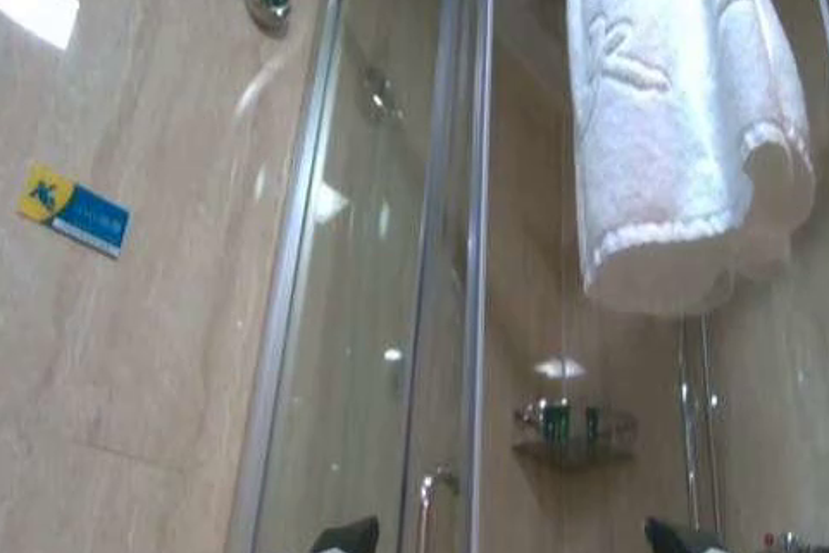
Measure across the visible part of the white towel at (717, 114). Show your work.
Real span ≈ 20.1 cm
Endpoints: (576, 123), (803, 110)
Span in the image = √((803 − 576)² + (123 − 110)²) = 227 px
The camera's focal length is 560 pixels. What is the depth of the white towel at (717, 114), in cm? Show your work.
Depth = focal length × real span / span in the image = 560 × 20.1 / 227 = 49.6 cm
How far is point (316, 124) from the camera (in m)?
1.07
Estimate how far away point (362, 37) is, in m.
1.15
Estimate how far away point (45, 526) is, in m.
0.69
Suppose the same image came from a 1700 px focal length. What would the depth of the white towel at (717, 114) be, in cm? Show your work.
Depth = focal length × real span / span in the image = 1700 × 20.1 / 227 = 150.5 cm
